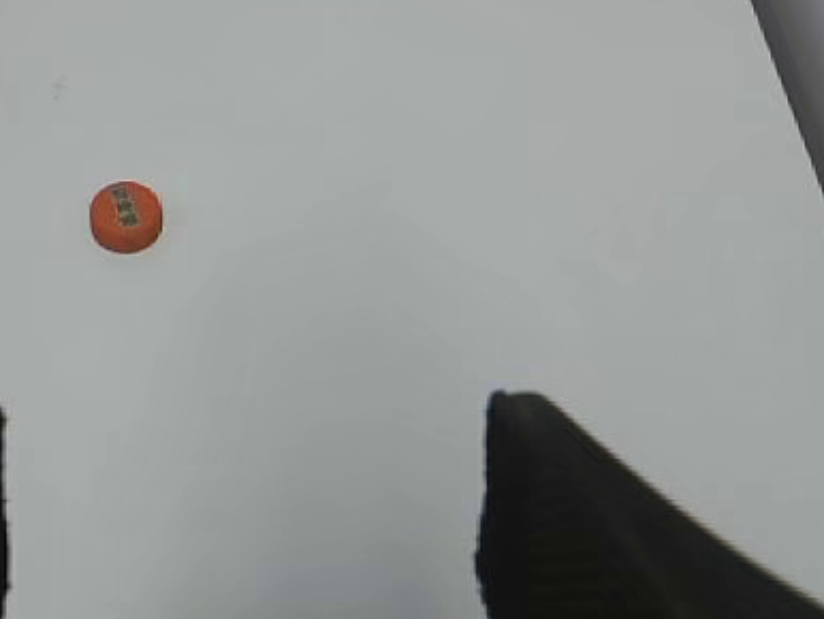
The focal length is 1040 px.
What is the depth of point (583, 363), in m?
0.404
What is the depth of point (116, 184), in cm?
42.7
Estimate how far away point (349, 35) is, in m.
0.509
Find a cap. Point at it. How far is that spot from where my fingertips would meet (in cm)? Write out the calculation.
Where the fingertips would meet: pixel (251, 475), depth ≈ 12.1 cm
Cap: pixel (127, 216), depth ≈ 41.9 cm
Forward = object depth - fingertip depth = 41.9 - 12.1 = 29.8 cm
Right of the fingertips ≈ -5.3 cm
Down from the fingertips ≈ -4.1 cm
Total distance = √(forward² + right² + down²) = √(29.8² + (-5.3)² + (-4.1)²) = 30.5 cm
